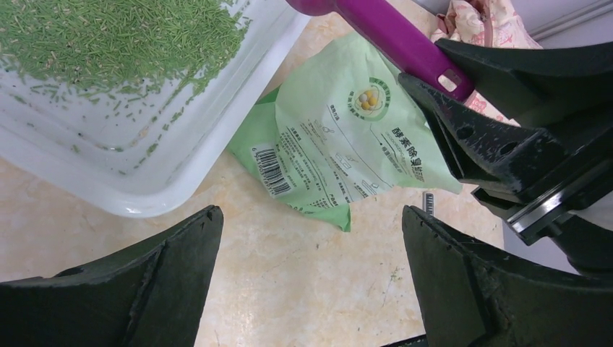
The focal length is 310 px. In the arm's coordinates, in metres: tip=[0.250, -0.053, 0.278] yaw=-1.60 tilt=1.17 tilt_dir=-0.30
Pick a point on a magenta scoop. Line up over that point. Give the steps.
Magenta scoop: at (373, 17)
Spot straight below the gripper: (190, 231)
Gap right in the picture ≈ 0.043 m
Gap up in the picture ≈ 0.126 m
Picture right, in the arm's axes = (cos(yaw), sin(yaw)) = (cos(-1.60), sin(-1.60)) = (-0.029, -1.000)
Picture up, in the arm's axes = (-sin(yaw), cos(yaw)) = (1.000, -0.029)
Move = gap right × picture right + gap up × picture up = 0.043 × (-0.029, -1.000) + 0.126 × (1.000, -0.029) = (0.125, -0.047) m
New position = tip + move = (0.250, -0.053) + (0.125, -0.047) = (0.375, -0.100) m
Distance to move = √(0.125² + (-0.047)²) = 0.134 m
Lined up before moving (within 0.02 m)? 0.134 ≥ 0.02, so no
